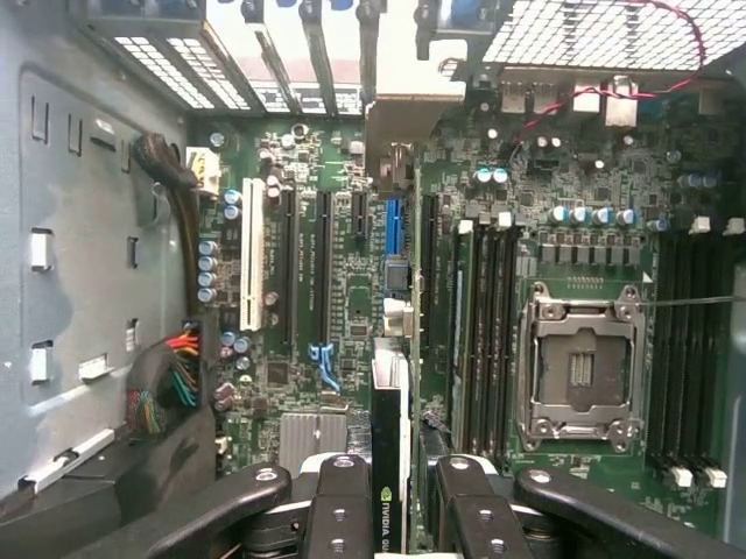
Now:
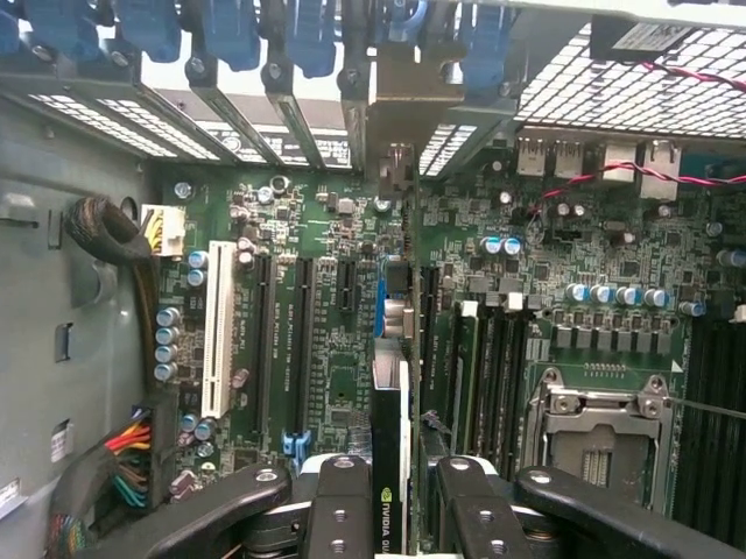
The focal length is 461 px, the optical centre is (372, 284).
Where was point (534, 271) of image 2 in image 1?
[520, 199]
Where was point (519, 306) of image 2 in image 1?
[508, 224]
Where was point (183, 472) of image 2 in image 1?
[224, 383]
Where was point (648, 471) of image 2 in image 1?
[626, 369]
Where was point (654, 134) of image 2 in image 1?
[613, 69]
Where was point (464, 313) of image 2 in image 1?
[461, 231]
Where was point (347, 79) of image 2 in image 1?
[364, 10]
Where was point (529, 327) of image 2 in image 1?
[518, 247]
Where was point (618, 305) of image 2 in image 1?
[594, 226]
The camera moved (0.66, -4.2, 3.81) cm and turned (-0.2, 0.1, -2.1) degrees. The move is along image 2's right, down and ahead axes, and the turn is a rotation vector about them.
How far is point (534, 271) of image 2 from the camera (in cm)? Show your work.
In image 1: (520, 199)
Lens distortion: small
Without the rotation = (520, 199) rotated by (0.2, -0.1, 2.1) degrees = (522, 203)
Disparity in y = 203 - 271 = -68 px
Pixels from centre = 203 - 284 = -81 px
Depth = (focal length * move down - pixels from centre * move ahead) / disparity = (461 * (-4.2) - (-81) * 3.81) / (-68) = (-1936.2 - (-308.61)) / (-68) = -1627.59 / (-68) = 23.9 cm
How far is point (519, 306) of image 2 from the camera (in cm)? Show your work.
In image 1: (508, 224)
Lens distortion: small
Without the rotation = (508, 224) rotated by (0.2, -0.1, 2.1) degrees = (509, 227)
Disparity in y = 227 - 306 = -79 px
Pixels from centre = 227 - 284 = -57 px
Depth = (focal length * move down - pixels from centre * move ahead) / disparity = (461 * (-4.2) - (-57) * 3.81) / (-79) = (-1936.2 - (-217.17)) / (-79) = -1719.03 / (-79) = 21.8 cm
